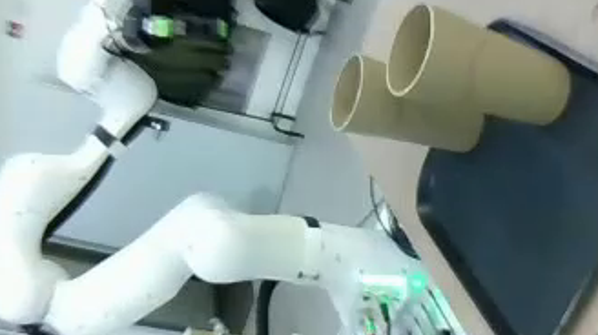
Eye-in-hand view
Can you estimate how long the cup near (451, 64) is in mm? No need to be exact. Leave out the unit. 170
